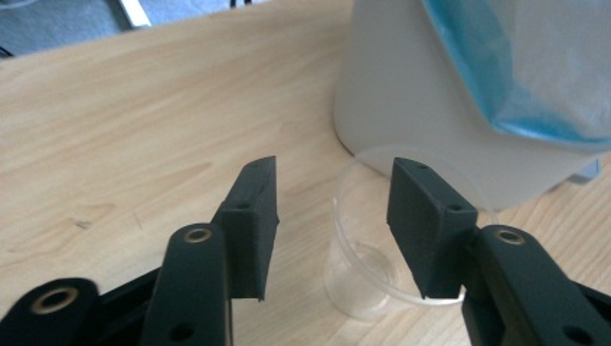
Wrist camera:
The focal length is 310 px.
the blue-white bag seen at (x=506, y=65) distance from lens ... 132 millimetres
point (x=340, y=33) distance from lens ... 357 millimetres
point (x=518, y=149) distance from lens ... 177 millimetres
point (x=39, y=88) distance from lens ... 268 millimetres
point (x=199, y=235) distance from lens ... 73 millimetres
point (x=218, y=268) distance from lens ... 61 millimetres
